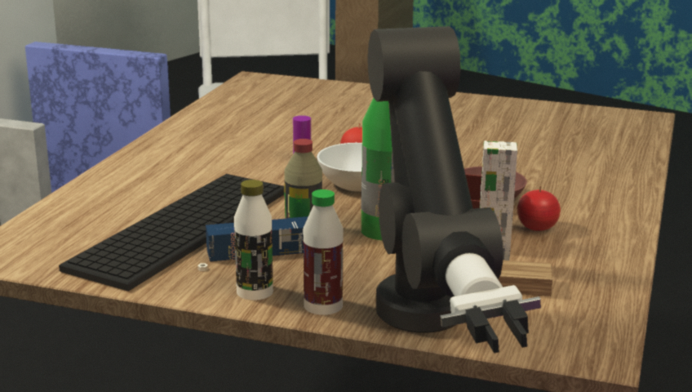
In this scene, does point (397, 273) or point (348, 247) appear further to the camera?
point (348, 247)

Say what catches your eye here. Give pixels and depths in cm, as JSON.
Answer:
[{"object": "keyboard", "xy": [163, 235], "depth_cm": 167.5}, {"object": "box", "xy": [499, 185], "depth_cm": 155.9}]

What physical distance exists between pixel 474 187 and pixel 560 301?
0.979ft

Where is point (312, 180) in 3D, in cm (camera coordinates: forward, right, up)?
(167.2, -5.2, 2.5)

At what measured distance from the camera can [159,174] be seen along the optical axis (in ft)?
6.460

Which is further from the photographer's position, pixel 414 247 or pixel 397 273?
pixel 397 273

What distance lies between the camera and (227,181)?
1890 mm

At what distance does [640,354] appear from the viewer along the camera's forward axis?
138.3cm

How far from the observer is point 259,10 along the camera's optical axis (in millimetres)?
3435

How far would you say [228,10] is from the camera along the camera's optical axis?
3421 mm

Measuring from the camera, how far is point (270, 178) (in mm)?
1954

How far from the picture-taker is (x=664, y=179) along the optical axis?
1.964 meters

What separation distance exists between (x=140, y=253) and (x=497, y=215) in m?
0.537

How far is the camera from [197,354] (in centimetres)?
281.1

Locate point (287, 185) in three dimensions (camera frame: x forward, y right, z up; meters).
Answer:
(1.684, -0.092, 0.016)

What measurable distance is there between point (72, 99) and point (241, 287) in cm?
208.0

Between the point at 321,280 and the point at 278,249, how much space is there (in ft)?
0.674

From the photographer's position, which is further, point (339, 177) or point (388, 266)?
point (339, 177)
